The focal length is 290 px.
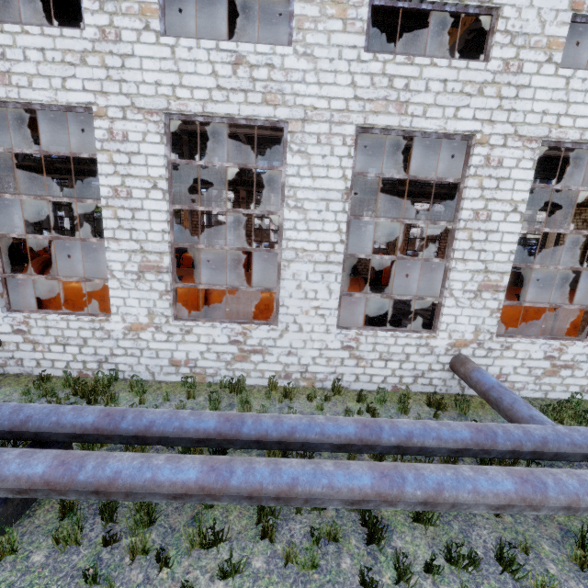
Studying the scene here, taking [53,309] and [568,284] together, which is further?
[568,284]

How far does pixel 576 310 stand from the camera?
1127 centimetres

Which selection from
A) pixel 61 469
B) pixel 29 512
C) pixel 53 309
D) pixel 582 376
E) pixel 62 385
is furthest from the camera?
pixel 53 309

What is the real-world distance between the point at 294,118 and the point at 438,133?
138 inches

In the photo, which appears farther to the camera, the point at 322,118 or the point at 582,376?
the point at 582,376

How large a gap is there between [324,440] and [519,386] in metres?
7.14

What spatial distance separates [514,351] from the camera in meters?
8.39

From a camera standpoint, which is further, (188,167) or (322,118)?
(188,167)

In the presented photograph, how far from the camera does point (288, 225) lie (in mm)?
7449

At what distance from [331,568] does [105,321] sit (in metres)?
7.51

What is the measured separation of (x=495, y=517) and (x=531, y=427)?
65.5 inches

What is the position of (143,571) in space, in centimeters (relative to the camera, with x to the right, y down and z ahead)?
(-201, 370, 393)

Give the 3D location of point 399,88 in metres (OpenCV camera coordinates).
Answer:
(2.42, -4.72, 6.76)

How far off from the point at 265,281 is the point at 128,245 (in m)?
4.87

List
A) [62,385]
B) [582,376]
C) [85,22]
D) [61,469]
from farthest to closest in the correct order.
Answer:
1. [582,376]
2. [62,385]
3. [85,22]
4. [61,469]

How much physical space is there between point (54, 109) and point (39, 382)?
273 inches

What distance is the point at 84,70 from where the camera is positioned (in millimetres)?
6570

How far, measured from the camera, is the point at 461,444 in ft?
16.6

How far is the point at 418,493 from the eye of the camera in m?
4.02

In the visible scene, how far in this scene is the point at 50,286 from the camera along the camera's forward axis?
35.0 feet

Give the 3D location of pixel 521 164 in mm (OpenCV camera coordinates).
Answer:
(5565, -3159, 7195)

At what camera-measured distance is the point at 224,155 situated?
23.9 m

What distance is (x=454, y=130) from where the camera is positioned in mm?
6984
